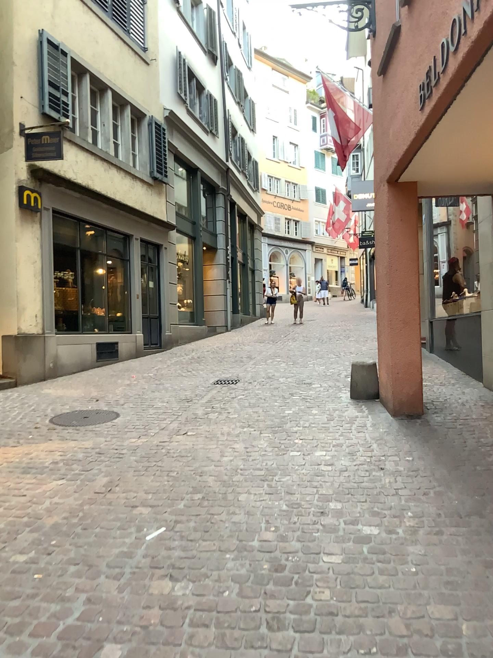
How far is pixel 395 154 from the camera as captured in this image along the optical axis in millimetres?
4500

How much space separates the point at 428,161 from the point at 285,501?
297 centimetres

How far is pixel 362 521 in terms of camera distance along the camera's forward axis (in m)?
2.96

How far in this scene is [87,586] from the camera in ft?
8.08

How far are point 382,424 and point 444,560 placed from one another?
2404mm

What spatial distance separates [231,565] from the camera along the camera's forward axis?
2568 millimetres

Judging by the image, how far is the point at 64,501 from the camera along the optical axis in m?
3.52

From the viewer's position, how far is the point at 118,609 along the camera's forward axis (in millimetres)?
2266

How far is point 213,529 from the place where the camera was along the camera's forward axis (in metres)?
2.97

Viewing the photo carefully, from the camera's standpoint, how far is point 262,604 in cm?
225

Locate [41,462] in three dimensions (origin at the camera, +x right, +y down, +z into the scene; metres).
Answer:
(-1.64, 1.13, 4.38)

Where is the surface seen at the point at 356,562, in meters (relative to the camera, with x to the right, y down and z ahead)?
(0.52, 1.11, 2.53)

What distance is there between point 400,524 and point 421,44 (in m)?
2.99

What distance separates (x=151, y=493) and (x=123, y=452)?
3.46 feet

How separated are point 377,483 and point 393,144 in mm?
2752

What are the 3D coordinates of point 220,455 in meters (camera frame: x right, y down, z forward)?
(-0.19, 1.05, 4.31)

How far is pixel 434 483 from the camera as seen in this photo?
3.44 m
